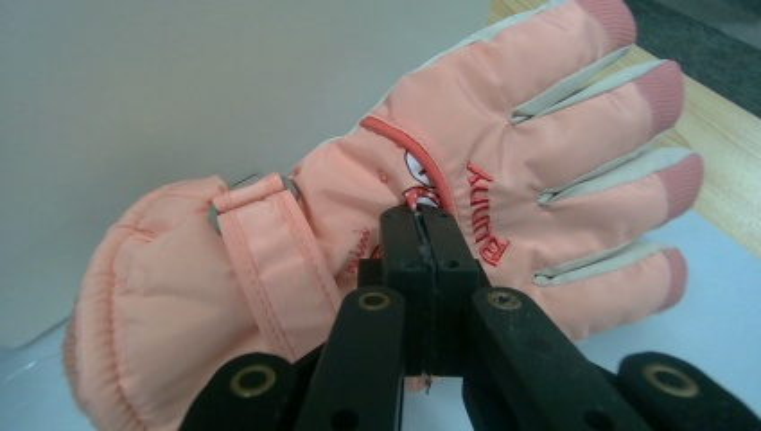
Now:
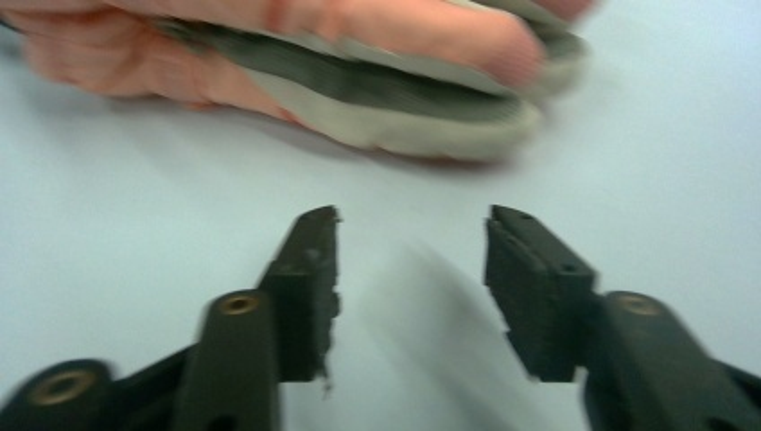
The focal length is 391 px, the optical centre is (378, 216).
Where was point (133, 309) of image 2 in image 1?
out of view
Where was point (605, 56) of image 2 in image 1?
out of view
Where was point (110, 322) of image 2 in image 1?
out of view
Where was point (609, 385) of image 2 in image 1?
on the gripper
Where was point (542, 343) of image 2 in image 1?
on the gripper
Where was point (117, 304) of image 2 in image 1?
out of view
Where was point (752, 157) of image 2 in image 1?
out of view
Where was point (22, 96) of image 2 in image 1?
out of view
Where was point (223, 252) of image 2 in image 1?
out of view
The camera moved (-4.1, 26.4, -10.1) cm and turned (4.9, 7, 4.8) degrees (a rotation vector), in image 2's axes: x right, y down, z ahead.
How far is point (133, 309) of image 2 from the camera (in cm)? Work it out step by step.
In image 1: out of view, so can't triangulate
Depth ~ 12.7 cm
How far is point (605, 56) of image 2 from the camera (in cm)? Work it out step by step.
In image 1: out of view, so can't triangulate
Depth ~ 18.5 cm
